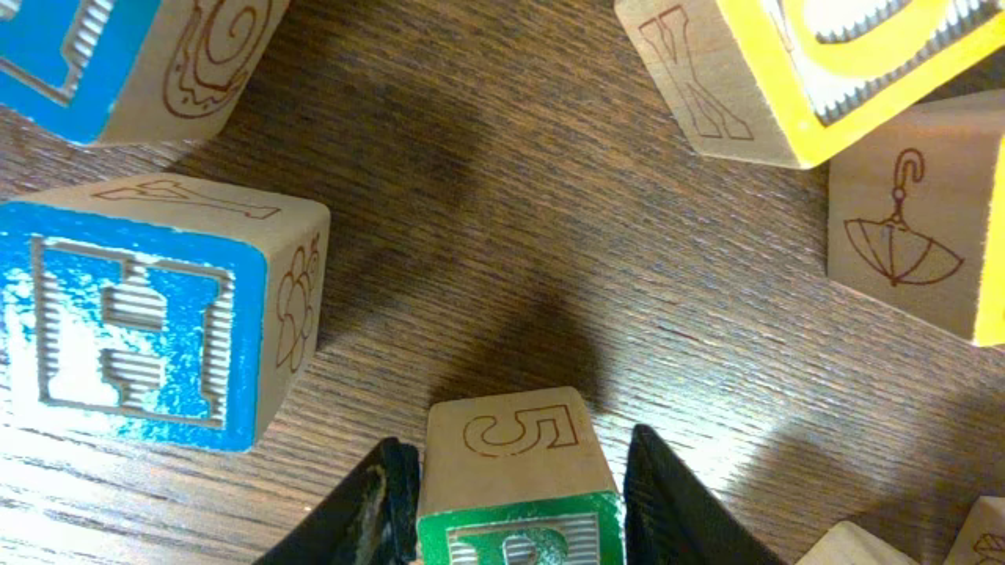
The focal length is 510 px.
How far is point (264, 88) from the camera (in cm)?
8.3
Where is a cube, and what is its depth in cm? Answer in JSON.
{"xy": [518, 496], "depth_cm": 7.5}
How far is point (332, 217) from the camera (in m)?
0.09
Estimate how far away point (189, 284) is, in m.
0.06
